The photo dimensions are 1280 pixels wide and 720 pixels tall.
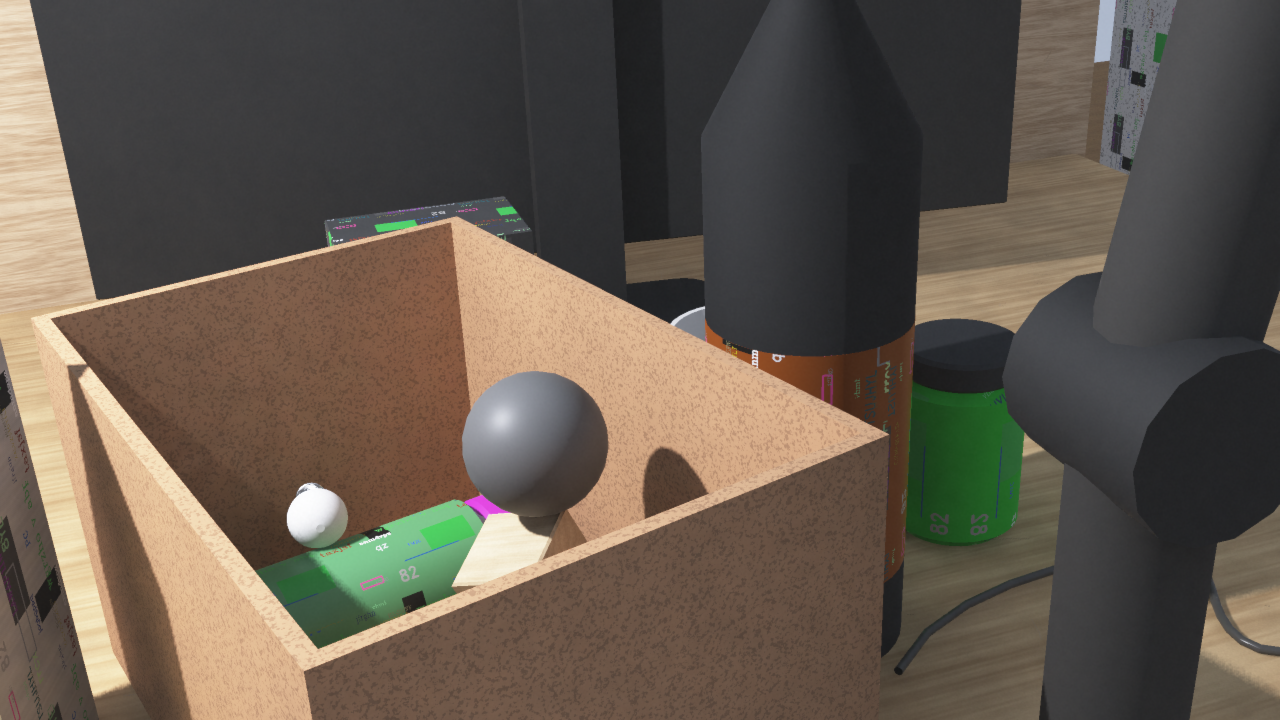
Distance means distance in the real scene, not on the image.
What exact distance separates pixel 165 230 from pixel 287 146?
0.307 feet

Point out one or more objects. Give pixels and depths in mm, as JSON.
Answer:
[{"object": "jar", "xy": [962, 435], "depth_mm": 651}]

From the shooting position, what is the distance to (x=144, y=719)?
0.58m

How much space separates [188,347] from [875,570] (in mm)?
325

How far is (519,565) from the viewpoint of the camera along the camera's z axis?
501mm

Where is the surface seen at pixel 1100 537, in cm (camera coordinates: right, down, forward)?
(13.5, 5.2, 39.4)

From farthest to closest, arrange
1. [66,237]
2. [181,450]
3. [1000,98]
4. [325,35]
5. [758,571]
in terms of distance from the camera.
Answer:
[66,237] → [1000,98] → [325,35] → [181,450] → [758,571]

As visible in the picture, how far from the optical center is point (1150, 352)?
0.37 metres

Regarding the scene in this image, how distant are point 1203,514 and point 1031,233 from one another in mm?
769

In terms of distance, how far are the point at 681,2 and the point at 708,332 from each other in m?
0.36

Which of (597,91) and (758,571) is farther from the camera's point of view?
(597,91)

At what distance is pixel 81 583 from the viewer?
68.6cm

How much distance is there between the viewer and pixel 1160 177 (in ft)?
1.18

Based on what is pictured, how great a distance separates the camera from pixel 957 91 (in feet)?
2.99

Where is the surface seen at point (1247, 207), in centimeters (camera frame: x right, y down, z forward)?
(15.8, -4.0, 35.0)

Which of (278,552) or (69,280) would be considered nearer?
(278,552)

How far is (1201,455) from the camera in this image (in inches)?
14.29

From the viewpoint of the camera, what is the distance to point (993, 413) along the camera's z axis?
0.65m
